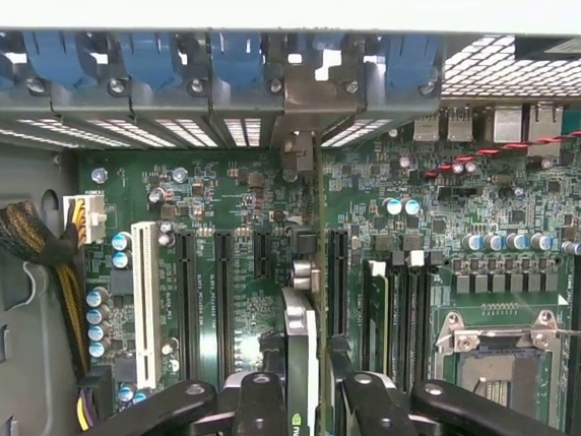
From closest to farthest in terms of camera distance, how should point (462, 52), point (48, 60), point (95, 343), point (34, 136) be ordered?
point (48, 60)
point (462, 52)
point (34, 136)
point (95, 343)

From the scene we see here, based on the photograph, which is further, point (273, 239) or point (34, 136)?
point (273, 239)

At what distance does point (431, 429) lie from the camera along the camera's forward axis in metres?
0.096

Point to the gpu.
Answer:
[303, 352]

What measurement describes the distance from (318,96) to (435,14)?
0.044 m

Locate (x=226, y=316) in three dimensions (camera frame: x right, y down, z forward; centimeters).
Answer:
(-3.5, 5.4, 21.8)

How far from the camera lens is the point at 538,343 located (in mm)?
228

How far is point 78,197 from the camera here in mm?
185

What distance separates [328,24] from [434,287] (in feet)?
0.628

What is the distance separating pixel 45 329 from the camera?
0.185 meters

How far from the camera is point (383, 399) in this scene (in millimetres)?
97

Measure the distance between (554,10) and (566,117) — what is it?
0.181 meters

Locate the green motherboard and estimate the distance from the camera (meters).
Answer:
[213, 204], 0.213 meters

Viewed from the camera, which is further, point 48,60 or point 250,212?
point 250,212

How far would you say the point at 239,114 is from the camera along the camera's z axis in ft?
0.363

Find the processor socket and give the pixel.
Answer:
(498, 355)

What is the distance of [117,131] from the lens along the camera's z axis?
0.141 m

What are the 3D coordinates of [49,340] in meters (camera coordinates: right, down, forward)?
(-0.116, 0.059, 0.188)

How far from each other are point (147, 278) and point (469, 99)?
0.585 feet

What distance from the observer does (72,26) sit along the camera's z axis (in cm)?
6.2
